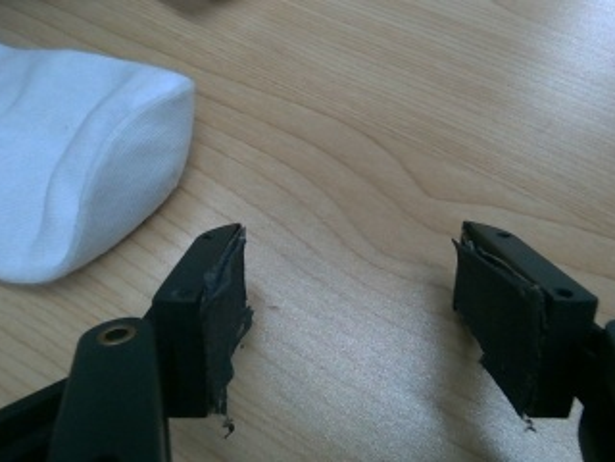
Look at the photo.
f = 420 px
### Okay, the spot at (368, 172) versus the spot at (437, 64): which one's closer to the camera?
The spot at (368, 172)

### Okay, the spot at (258, 110) versus the spot at (170, 222): which one's closer to the camera?
The spot at (170, 222)

### Depth of the spot at (47, 170) from the viewer?
About 0.130 metres

